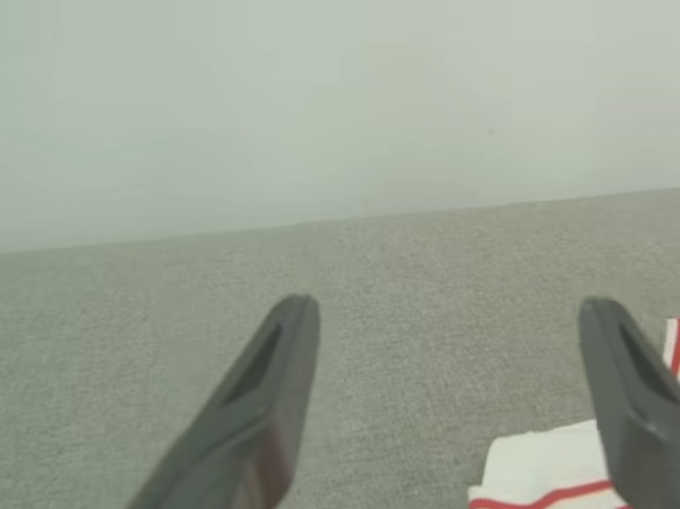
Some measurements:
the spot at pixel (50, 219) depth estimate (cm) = 58.1
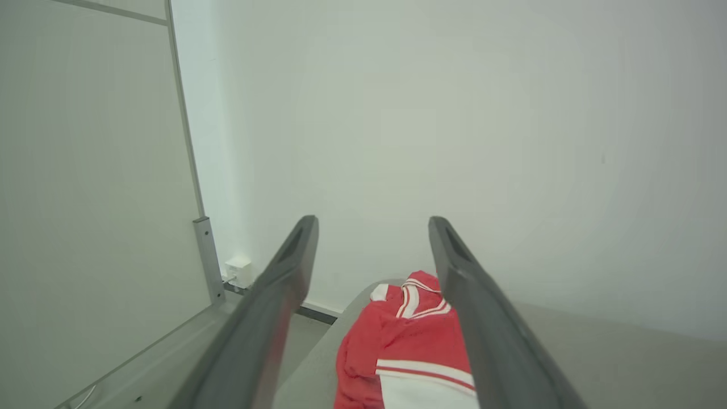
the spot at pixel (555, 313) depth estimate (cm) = 45.6
